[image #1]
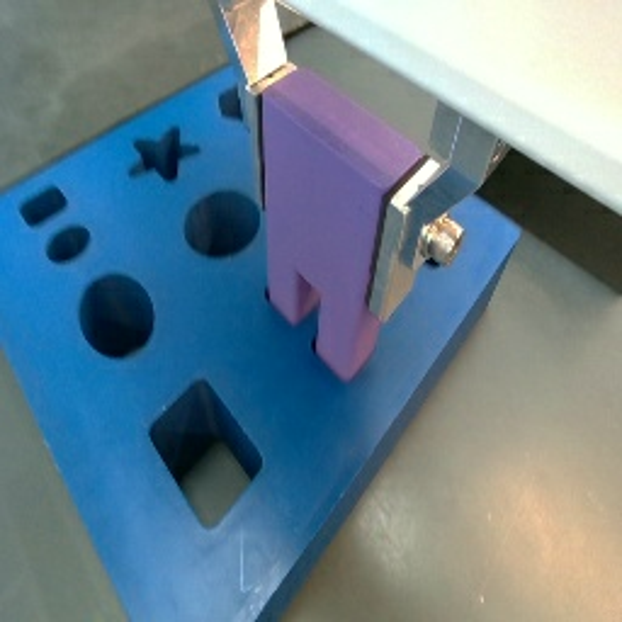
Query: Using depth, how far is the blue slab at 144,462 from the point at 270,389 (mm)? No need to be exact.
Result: I get 55mm.
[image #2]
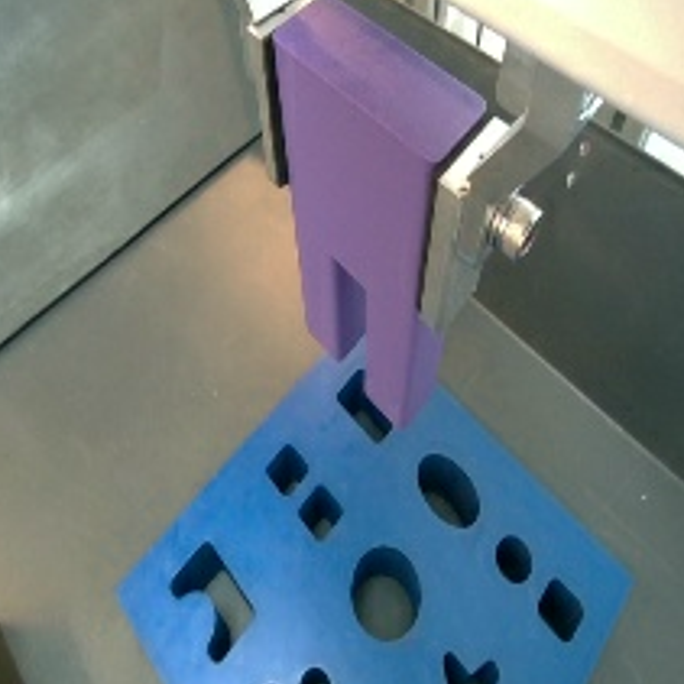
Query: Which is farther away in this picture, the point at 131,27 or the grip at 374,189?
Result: That would be the point at 131,27.
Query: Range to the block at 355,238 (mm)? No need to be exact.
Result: The camera is 140mm from the block at 355,238.
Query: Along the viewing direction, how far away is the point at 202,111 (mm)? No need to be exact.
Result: 558mm from the camera.
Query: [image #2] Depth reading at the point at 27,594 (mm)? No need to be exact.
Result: It's about 364mm away.
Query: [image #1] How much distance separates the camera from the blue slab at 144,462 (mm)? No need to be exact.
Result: Around 151mm.
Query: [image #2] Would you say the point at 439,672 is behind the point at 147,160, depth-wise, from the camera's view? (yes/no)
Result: No.
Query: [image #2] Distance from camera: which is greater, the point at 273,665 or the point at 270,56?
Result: The point at 273,665 sits farther back.
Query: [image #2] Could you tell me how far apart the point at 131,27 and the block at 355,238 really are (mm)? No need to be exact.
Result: Estimated: 492mm.
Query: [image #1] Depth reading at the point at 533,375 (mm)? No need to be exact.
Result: 227mm from the camera.
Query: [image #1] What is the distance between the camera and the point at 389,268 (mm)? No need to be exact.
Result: Depth: 123mm.
